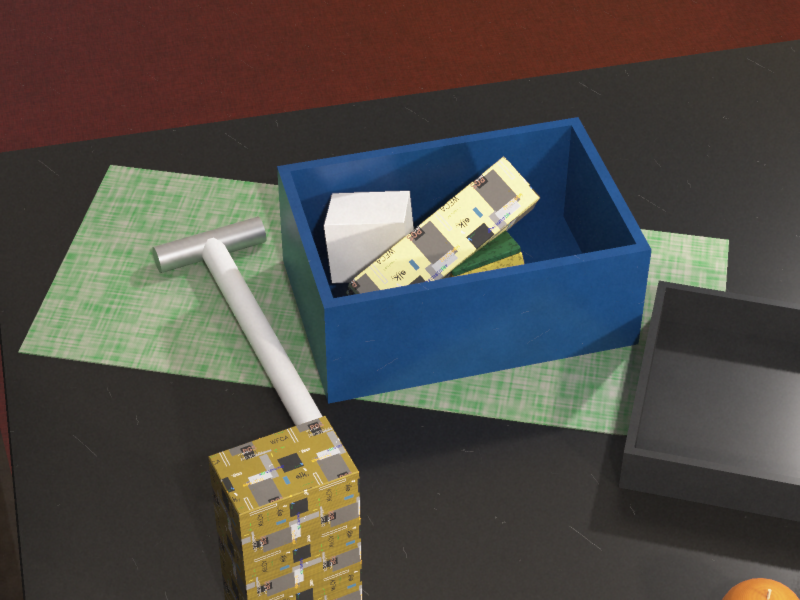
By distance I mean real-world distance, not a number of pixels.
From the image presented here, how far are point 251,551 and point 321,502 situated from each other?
0.206 feet

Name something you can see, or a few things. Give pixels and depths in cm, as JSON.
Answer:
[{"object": "box", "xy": [452, 231], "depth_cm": 153.3}]

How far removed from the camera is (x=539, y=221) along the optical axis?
5.604 ft

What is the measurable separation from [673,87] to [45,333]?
29.62 inches

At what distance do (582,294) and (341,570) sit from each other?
14.57 inches

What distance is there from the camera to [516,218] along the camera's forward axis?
5.107 feet

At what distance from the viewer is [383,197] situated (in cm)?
159.1

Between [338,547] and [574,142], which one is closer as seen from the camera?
[338,547]

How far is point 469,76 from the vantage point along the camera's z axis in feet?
10.353

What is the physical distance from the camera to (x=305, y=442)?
1253mm

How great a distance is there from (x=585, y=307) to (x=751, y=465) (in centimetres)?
20.5

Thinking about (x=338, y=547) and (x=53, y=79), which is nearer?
(x=338, y=547)

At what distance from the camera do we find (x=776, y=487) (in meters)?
1.410

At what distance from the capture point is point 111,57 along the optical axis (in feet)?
10.493

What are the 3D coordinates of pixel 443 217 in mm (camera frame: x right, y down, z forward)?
(40, -75, 1536)

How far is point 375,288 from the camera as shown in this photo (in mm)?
1512

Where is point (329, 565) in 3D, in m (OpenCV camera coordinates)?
(-0.054, 0.204, 1.291)

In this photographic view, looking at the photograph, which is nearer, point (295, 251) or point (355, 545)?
point (355, 545)
